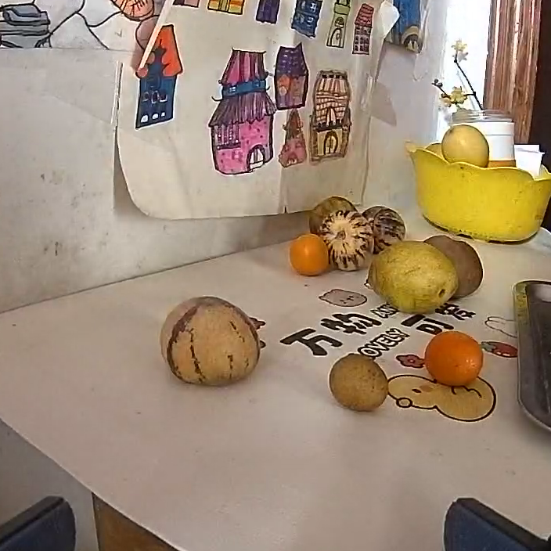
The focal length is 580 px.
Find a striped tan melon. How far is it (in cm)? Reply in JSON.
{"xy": [211, 340], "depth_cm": 28.2}
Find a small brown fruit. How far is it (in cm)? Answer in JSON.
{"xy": [358, 381], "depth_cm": 27.9}
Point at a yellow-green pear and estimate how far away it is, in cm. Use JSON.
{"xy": [412, 278], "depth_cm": 39.4}
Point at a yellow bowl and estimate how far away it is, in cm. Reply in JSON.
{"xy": [485, 196], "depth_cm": 62.3}
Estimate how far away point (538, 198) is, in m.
0.627
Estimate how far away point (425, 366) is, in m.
0.341
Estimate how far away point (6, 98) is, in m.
0.311
